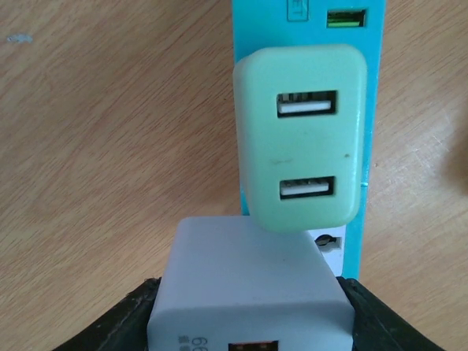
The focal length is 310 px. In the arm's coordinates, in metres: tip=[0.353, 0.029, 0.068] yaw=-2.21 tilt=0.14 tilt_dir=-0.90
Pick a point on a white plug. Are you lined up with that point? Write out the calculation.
White plug: pixel (250, 304)
Going straight down, the gripper lands at: (251, 295)
Gap right in the picture ~ -0.001 m
Gap up in the picture ~ 0.014 m (measured parallel to the ground, though from here the point appears below the landing spot)
Picture right, in the arm's axes = (cos(yaw), sin(yaw)) = (cos(-2.21), sin(-2.21)) = (-0.597, -0.803)
Picture up, in the arm's axes = (-sin(yaw), cos(yaw)) = (0.803, -0.597)
Move = gap right * picture right + gap up * picture up = -0.001 * (-0.597, -0.803) + 0.014 * (0.803, -0.597) = (0.012, -0.008) m
Target = tip + move = (0.353, 0.029) + (0.012, -0.008) = (0.365, 0.021) m
Length of the move = sqrt(0.012**2 + (-0.008)**2) = 0.014 m
Lined up (within 0.02 m)? 0.014 < 0.02, so yes
